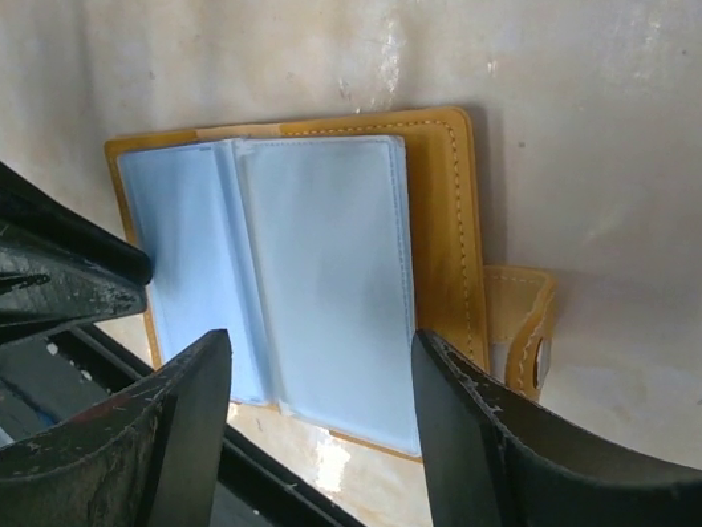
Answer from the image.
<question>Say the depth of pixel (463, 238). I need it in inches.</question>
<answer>5.7</answer>
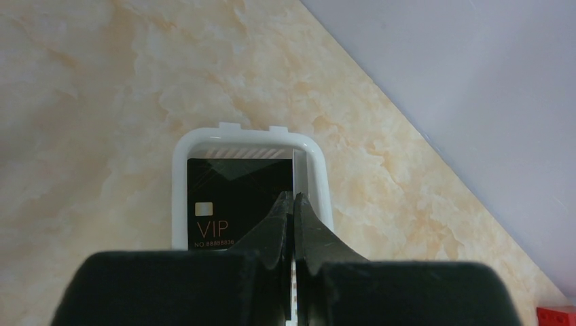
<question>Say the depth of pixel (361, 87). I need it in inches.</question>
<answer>12.2</answer>
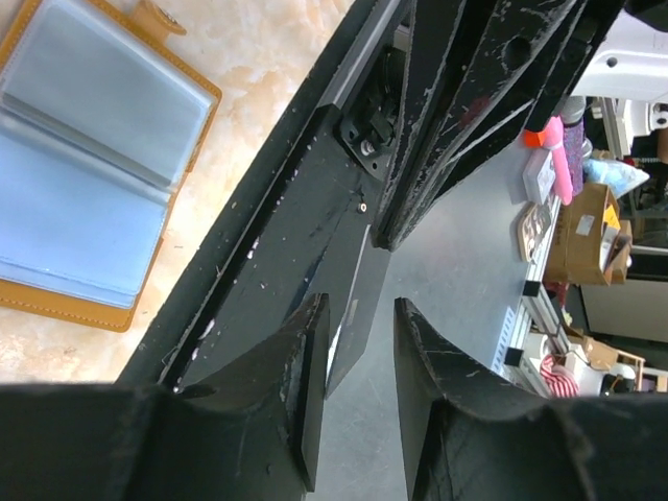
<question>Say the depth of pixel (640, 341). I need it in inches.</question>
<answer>168.0</answer>
